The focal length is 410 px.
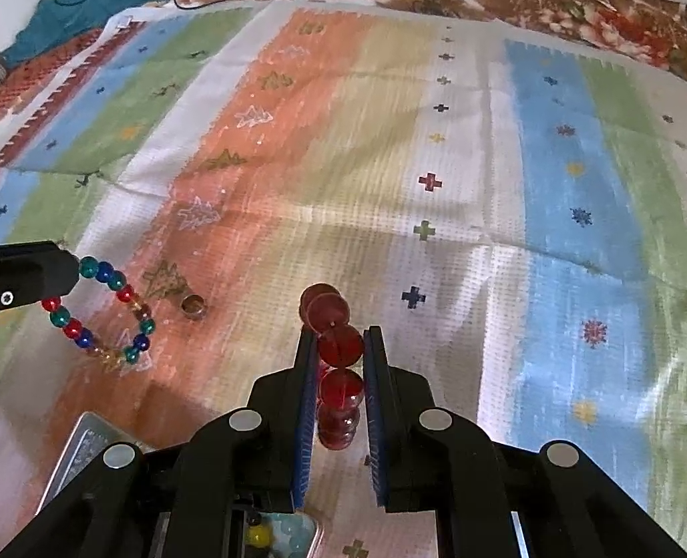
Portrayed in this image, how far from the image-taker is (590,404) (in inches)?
9.30

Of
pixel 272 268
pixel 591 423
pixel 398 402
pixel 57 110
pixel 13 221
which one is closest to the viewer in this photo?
pixel 398 402

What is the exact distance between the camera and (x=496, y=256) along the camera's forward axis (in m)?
0.29

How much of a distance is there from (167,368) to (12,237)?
0.26 metres

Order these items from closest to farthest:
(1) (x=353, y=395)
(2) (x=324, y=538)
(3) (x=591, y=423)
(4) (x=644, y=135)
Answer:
(1) (x=353, y=395)
(2) (x=324, y=538)
(3) (x=591, y=423)
(4) (x=644, y=135)

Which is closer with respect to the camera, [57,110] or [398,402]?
[398,402]

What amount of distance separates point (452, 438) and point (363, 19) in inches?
23.52

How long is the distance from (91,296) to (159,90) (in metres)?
0.29

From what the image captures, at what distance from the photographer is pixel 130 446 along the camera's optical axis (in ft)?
0.23

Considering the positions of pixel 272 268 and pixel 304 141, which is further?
pixel 304 141

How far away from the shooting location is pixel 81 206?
0.34 m

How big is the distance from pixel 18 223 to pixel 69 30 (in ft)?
1.76

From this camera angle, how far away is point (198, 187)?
0.35 m

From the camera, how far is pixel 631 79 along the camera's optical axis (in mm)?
444

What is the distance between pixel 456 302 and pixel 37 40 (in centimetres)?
91.4

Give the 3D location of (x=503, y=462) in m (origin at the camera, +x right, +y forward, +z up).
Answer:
(0.031, 0.071, -0.037)

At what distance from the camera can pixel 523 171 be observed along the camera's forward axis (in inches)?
13.48

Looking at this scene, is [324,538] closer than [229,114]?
Yes

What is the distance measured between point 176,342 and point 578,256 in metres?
0.32

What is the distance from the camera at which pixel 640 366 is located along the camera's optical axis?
243 mm

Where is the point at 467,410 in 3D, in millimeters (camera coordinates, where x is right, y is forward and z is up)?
(77, 239, -83)

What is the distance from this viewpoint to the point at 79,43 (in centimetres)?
57.3

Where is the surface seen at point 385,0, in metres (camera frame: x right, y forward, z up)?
(0.068, 0.554, 0.450)
